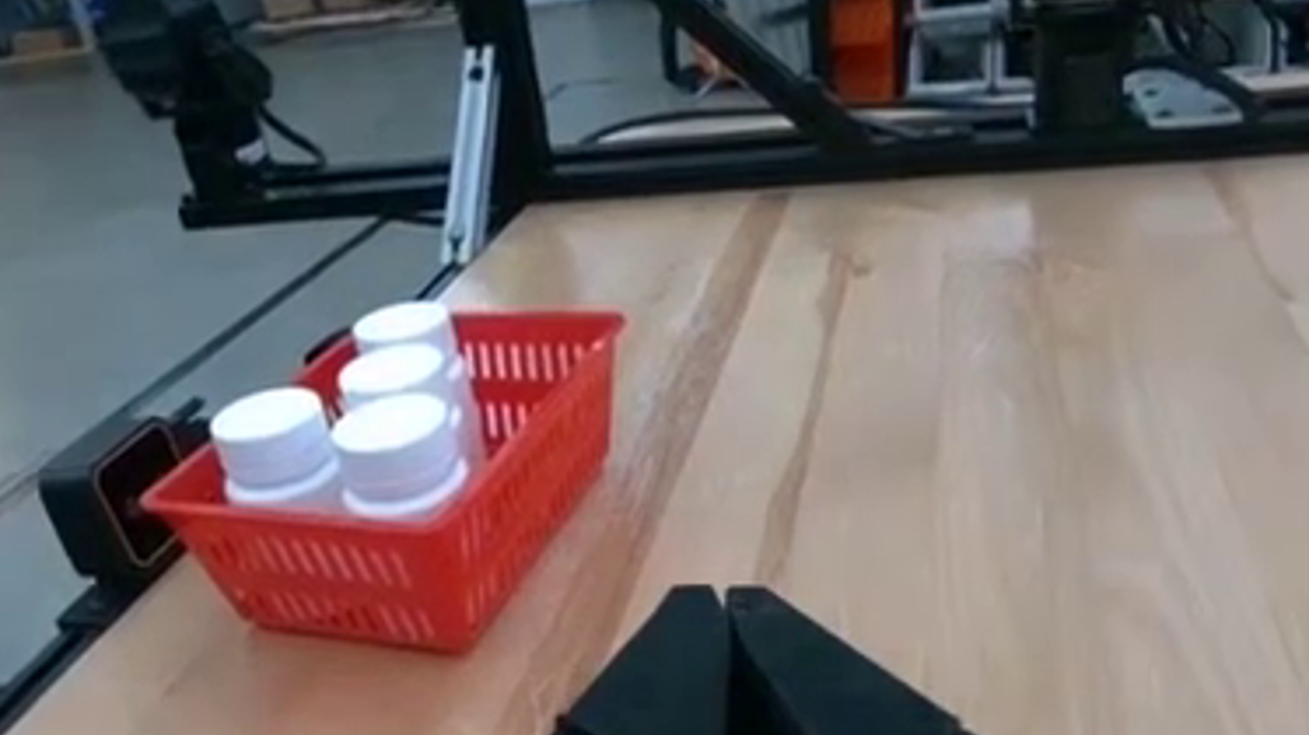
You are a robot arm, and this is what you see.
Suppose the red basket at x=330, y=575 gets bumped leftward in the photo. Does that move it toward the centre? No
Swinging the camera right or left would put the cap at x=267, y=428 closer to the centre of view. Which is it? Left
